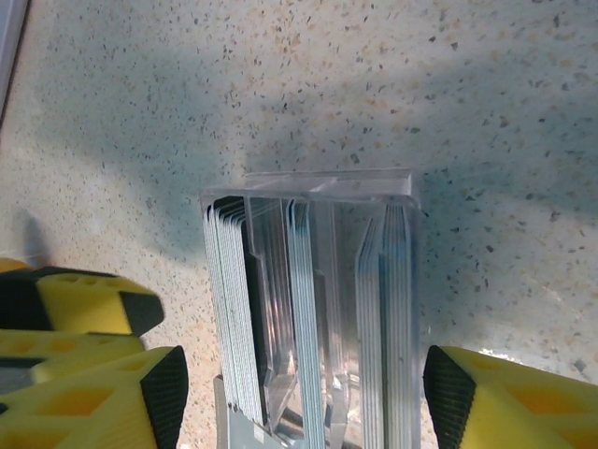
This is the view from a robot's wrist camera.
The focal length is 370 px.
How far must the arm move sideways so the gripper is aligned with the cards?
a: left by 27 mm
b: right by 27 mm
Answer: a
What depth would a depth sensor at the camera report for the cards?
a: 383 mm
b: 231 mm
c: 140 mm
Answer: c
